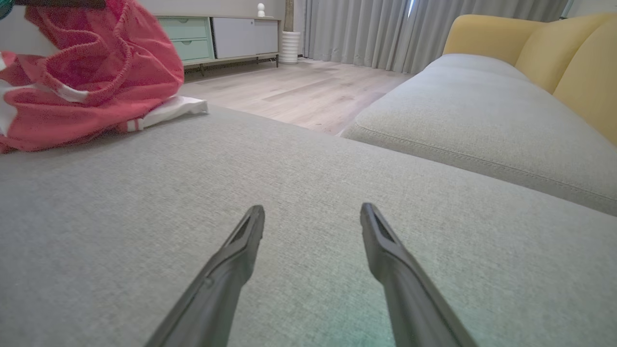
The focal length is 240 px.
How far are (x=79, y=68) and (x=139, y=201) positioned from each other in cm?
18.3

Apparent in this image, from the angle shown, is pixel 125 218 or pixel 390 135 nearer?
pixel 125 218

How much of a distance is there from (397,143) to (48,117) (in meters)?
0.469

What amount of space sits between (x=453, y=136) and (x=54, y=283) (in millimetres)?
518

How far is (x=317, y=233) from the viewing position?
0.155m

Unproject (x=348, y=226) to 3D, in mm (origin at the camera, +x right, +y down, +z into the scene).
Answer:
(27, 23, 161)

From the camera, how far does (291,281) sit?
126mm

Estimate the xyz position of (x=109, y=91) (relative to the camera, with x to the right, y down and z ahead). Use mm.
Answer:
(-211, -107, 244)

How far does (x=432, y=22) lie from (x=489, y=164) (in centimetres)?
327.8

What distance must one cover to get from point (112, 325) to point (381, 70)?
141.89 inches

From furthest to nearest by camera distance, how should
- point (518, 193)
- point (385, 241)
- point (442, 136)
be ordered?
1. point (442, 136)
2. point (518, 193)
3. point (385, 241)

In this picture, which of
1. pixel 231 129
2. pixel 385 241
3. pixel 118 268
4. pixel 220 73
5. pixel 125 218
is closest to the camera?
pixel 385 241

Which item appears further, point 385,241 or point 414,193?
point 414,193

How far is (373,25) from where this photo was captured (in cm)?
304.7

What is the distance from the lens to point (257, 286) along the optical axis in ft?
0.406

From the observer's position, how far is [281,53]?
2928 millimetres

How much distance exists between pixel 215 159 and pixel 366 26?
12.116 feet

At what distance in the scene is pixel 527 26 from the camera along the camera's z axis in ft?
5.791

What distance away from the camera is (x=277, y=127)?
323 millimetres

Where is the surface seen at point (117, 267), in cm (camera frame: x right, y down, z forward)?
(-10.7, 4.2, 13.0)

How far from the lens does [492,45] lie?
1.922m

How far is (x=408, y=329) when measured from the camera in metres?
0.061

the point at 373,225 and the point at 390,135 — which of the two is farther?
the point at 390,135
